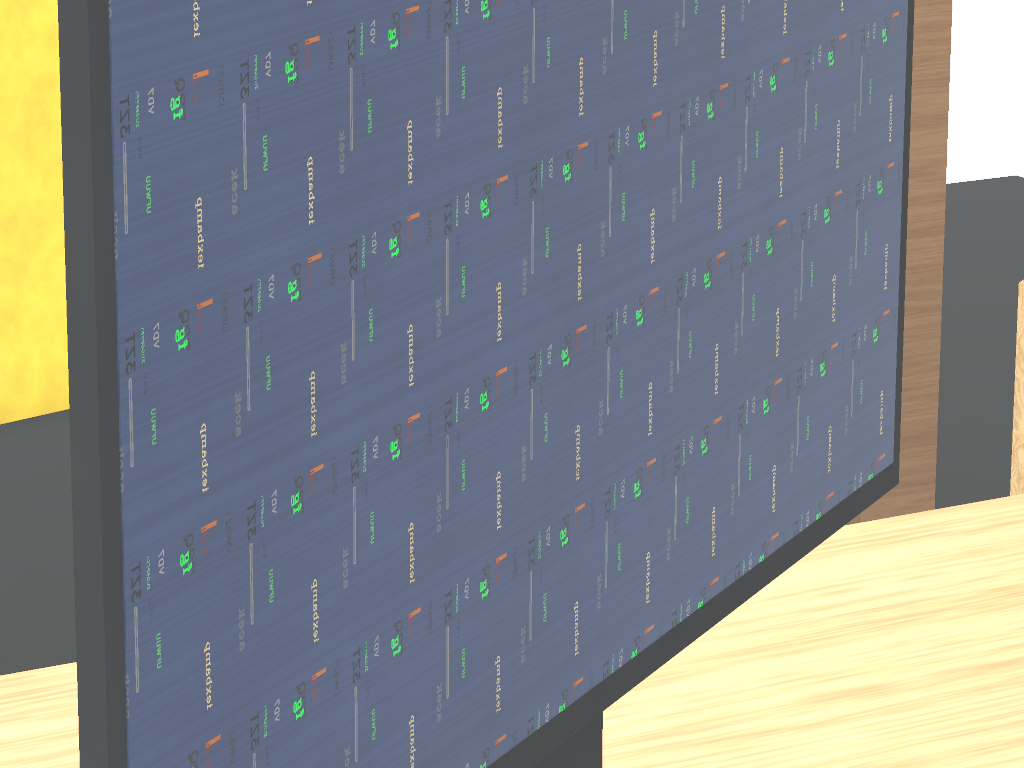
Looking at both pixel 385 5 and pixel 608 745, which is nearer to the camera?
pixel 385 5

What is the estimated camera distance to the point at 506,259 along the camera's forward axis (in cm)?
103.5

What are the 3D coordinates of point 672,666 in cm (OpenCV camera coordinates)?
(7.2, 12.7, 160.2)

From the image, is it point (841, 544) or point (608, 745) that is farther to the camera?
point (841, 544)

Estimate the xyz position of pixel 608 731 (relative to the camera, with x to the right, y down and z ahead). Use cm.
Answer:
(4.1, 14.8, 152.1)

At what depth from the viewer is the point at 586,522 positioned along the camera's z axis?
111.2cm

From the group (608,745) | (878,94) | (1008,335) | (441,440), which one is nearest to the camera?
(441,440)

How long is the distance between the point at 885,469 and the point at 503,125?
15.67 inches

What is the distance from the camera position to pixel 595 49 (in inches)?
42.40

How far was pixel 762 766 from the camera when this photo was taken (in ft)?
4.860

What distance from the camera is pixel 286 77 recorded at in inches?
35.51

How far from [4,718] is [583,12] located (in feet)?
1.915

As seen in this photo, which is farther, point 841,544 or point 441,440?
point 841,544

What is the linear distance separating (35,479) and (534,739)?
13.426 ft

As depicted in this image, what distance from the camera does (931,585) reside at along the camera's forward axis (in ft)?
5.633

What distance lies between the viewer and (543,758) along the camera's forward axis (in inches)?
44.39

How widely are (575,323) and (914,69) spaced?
5.718 ft

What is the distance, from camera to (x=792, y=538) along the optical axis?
4.229 feet

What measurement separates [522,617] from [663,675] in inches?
20.57

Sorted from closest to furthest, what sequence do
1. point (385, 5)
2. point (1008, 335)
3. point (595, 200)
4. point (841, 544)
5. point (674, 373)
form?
point (385, 5) < point (595, 200) < point (674, 373) < point (841, 544) < point (1008, 335)

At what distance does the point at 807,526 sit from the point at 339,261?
1.317 ft

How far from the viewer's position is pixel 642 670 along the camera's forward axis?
1170 millimetres

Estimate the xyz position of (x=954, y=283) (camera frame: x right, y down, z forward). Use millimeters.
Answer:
(787, -179, 6349)
